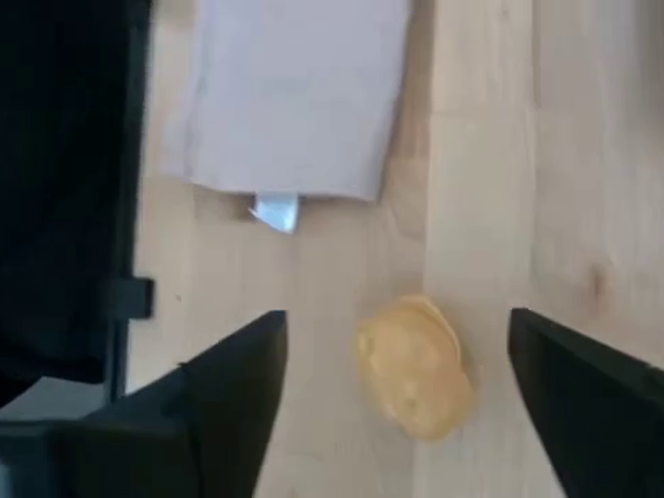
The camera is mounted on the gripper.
### Where along the depth axis is the point at <162, 86>, counting from the camera? (in millimetres)
286 mm

### Determine the distance from the point at <399, 227> to the point at <638, 98>. (in millimetres)
112 mm

### So how far away from us is the point at <399, 227> in this picture? (in millimetres)
215 mm

### depth of the point at <469, 133>
(in millimetres)
202 mm

### what depth is the point at <378, 461> at
(in millimetres)
213 mm

### how far is it the point at <469, 133> to the point at <378, 461>
(in millimetres)
161 mm

